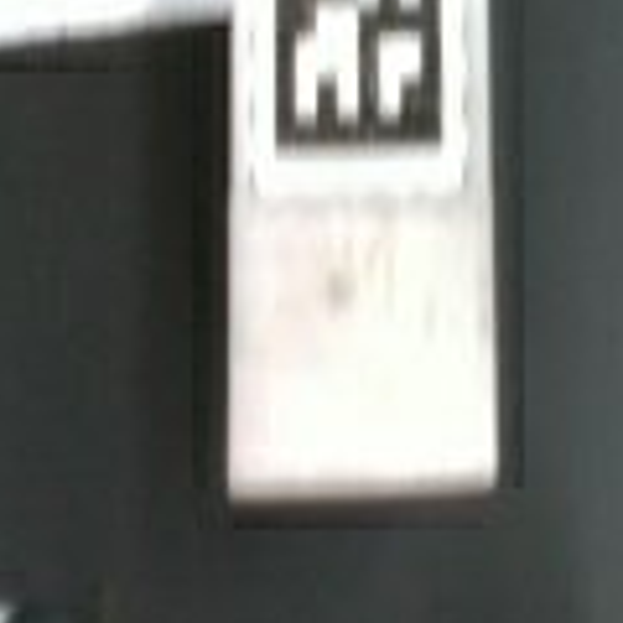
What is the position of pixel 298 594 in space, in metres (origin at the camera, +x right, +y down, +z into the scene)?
(-0.002, 0.023, 0.124)

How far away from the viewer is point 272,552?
12.4 centimetres

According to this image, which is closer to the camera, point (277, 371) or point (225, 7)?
point (277, 371)

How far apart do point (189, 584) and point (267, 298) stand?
0.131ft

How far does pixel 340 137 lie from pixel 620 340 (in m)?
0.052

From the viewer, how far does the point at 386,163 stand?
95 millimetres

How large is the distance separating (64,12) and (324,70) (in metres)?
0.052

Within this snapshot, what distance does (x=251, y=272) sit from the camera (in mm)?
96

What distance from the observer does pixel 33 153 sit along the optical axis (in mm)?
129

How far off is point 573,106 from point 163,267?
2.53 inches

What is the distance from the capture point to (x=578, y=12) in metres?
0.123

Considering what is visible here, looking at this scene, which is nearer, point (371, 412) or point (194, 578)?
point (371, 412)

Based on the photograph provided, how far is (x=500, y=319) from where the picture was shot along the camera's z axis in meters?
0.123

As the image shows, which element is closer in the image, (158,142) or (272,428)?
(272,428)

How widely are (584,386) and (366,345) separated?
4.4 cm

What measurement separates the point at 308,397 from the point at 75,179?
0.052 metres

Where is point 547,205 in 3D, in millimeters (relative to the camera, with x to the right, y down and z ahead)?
(36, -9, 122)

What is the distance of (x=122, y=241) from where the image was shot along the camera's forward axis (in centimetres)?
12.8

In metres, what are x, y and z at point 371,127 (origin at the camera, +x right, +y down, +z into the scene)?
(0.007, -0.012, 0.095)

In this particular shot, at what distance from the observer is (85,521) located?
0.416 ft

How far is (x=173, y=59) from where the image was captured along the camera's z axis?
0.128 metres
